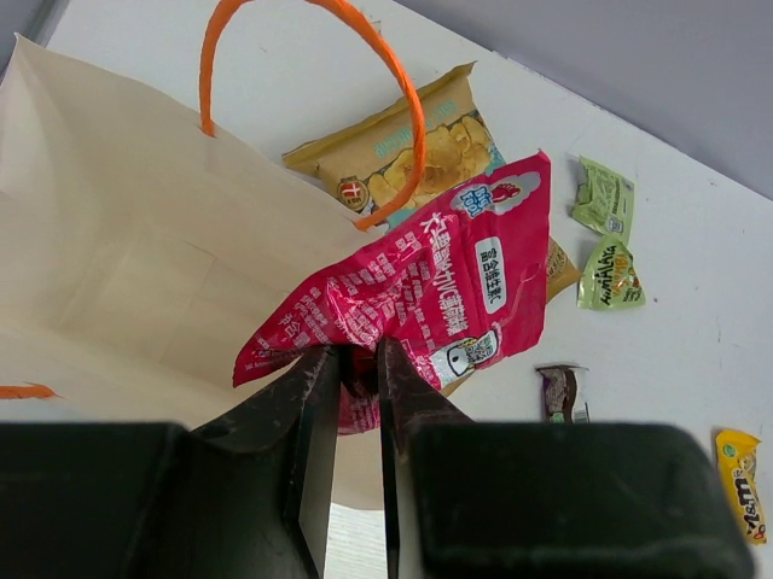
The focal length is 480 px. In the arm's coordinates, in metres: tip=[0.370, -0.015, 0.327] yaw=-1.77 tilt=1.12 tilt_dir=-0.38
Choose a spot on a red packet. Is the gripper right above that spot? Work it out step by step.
Red packet: pixel (452, 282)
Going straight down, the gripper lands at: (360, 347)
Offset right in the image ≈ 0.024 m
Offset up in the image ≈ 0.019 m
Image right, in the arm's axes = (cos(yaw), sin(yaw)) = (cos(-1.77), sin(-1.77)) = (-0.198, -0.980)
Image up, in the arm's axes = (-sin(yaw), cos(yaw)) = (0.980, -0.198)
Move = offset right · image right + offset up · image up = 0.024 · (-0.198, -0.980) + 0.019 · (0.980, -0.198) = (0.014, -0.027) m
Goal = tip + move = (0.370, -0.015) + (0.014, -0.027) = (0.384, -0.042) m
Length of the move = √(0.014² + (-0.027)²) = 0.030 m
Lined up (within 0.02 m)? 0.030 ≥ 0.02, so no
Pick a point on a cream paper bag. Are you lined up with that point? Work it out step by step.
Cream paper bag: pixel (153, 238)
Going straight down, the gripper lands at: (360, 347)
Offset right in the image ≈ -0.098 m
Offset up in the image ≈ 0.113 m
Image right, in the arm's axes = (cos(yaw), sin(yaw)) = (cos(-1.77), sin(-1.77)) = (-0.198, -0.980)
Image up, in the arm's axes = (-sin(yaw), cos(yaw)) = (0.980, -0.198)
Move = offset right · image right + offset up · image up = -0.098 · (-0.198, -0.980) + 0.113 · (0.980, -0.198) = (0.130, 0.074) m
Goal = tip + move = (0.370, -0.015) + (0.130, 0.074) = (0.500, 0.059) m
Length of the move = √(0.130² + 0.074²) = 0.150 m
Lined up (within 0.02 m)? 0.150 ≥ 0.02, so no
